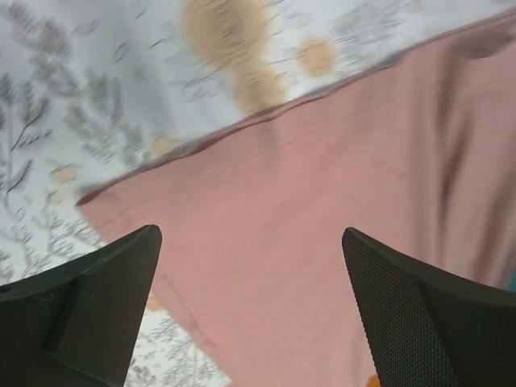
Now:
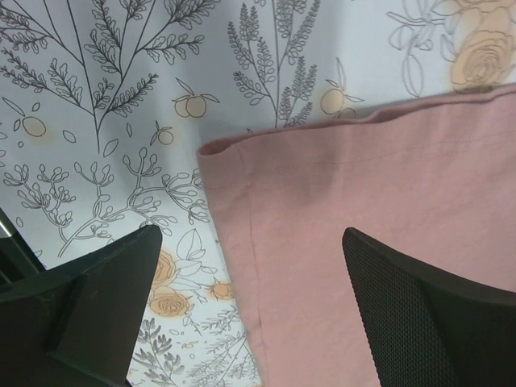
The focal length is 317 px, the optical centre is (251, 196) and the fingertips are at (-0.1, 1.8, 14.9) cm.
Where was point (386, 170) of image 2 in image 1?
[229, 182]
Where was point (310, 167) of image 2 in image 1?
[166, 195]
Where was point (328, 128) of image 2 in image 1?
[166, 164]
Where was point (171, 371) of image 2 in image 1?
[146, 382]
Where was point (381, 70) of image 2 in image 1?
[186, 117]
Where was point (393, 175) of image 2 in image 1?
[237, 184]
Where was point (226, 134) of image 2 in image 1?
[97, 186]
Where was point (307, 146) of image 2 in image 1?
[157, 180]
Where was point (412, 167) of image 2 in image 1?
[248, 175]
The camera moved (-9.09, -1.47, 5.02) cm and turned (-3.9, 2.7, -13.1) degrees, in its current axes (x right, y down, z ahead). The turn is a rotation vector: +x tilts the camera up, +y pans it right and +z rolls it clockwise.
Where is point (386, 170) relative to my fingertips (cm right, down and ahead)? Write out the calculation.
Same point in image 1: (229, 182)
Lens distortion: small
With the camera's turn undone = (229, 182) rotated by (3.9, -2.7, 13.1) degrees = (220, 154)
Disparity in x = 220 - 386 = -166 px
Pixels from centre = 220 - 251 = -31 px
Depth = (focal length * move right - pixels from centre * move ahead) / disparity = (317 * (-9.09) - (-31) * 5.02) / (-166) = (-2881.53 - (-155.62)) / (-166) = -2725.91 / (-166) = 16.4 cm
Right of the camera = (x - centre x) * depth / focal length = (386 - 251) * 16.4 / 317 = 7.0 cm
Down from the camera = (y - centre y) * depth / focal length = (170 - 196) * 16.4 / 317 = -1.3 cm
From the fingertips = (right, down, depth) - fingertips = (7.0, -1.3, 16.4) - (-0.1, 1.8, 14.9) = (7.1, -3.1, 1.5) cm
Between the fingers? no
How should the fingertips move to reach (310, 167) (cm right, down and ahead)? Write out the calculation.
Same point in image 1: (166, 195)
Lens distortion: small
With the camera's turn undone = (166, 195) rotated by (3.9, -2.7, 13.1) degrees = (154, 152)
Disparity in x = 154 - 310 = -156 px
Pixels from centre = 154 - 251 = -97 px
Depth = (focal length * move right - pixels from centre * move ahead) / disparity = (317 * (-9.09) - (-97) * 5.02) / (-156) = (-2881.53 - (-486.94)) / (-156) = -2394.59 / (-156) = 15.3 cm
Right of the camera = (x - centre x) * depth / focal length = (310 - 251) * 15.3 / 317 = 2.8 cm
Down from the camera = (y - centre y) * depth / focal length = (167 - 196) * 15.3 / 317 = -1.4 cm
From the fingertips = (right, down, depth) - fingertips = (2.8, -1.4, 15.3) - (-0.1, 1.8, 14.9) = (2.9, -3.2, 0.4) cm
Between the fingers? no
